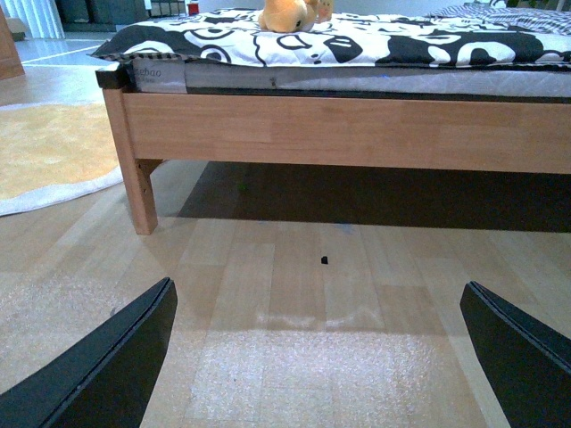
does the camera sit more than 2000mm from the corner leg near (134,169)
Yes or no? no
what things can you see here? there's a bed with patterned bedding, an orange-tan plush-looking thing on top, a yellowish rug, a small dark object on the floor and two dark gripper fingers.
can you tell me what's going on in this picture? a robot's gripper is pointed at a pale floor with a tiny dark object on it, in front of a low wooden bed with black and white patterned bedding.
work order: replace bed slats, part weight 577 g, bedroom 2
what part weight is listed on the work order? 577 g
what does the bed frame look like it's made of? it looks like it's made of wood.
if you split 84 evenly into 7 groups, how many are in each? there are 12 in each group.
